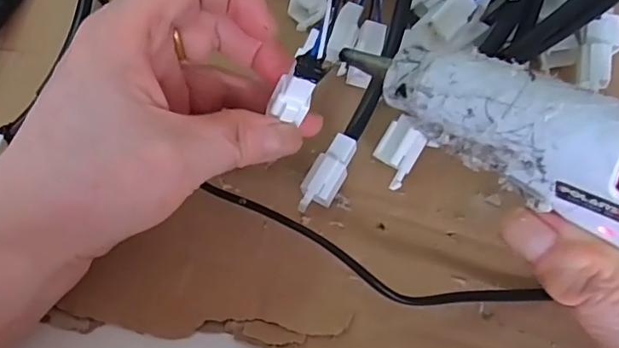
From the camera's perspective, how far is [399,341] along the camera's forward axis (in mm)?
219

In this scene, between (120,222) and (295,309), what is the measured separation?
0.274 ft

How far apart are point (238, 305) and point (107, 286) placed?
0.187ft

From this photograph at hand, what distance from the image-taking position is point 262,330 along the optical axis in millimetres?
216

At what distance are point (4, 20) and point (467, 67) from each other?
0.769 ft

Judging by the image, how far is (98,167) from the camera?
16.2 centimetres

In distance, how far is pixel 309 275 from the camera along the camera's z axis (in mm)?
226

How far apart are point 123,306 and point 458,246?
14.6 centimetres

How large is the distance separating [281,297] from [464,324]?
2.92 inches

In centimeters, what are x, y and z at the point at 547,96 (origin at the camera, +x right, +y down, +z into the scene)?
(5.9, -1.9, 14.3)

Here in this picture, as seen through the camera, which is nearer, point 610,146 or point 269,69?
point 610,146

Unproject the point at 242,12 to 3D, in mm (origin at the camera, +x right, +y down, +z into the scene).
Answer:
(-24, -58, 194)

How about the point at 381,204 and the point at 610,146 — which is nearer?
the point at 610,146

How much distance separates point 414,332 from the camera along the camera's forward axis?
220 mm

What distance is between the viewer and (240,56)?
0.694 ft

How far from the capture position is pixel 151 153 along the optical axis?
0.550 ft

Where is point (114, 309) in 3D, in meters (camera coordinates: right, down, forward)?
(-0.082, 0.057, 0.219)

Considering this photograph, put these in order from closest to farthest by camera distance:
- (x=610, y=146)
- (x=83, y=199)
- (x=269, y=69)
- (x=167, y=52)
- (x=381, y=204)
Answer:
1. (x=610, y=146)
2. (x=83, y=199)
3. (x=167, y=52)
4. (x=269, y=69)
5. (x=381, y=204)

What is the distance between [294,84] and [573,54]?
16.0cm

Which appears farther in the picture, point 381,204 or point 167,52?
point 381,204

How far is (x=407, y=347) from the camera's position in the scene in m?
0.218

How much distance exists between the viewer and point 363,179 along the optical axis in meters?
0.251

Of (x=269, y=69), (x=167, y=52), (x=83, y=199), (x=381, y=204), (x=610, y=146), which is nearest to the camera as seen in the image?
(x=610, y=146)
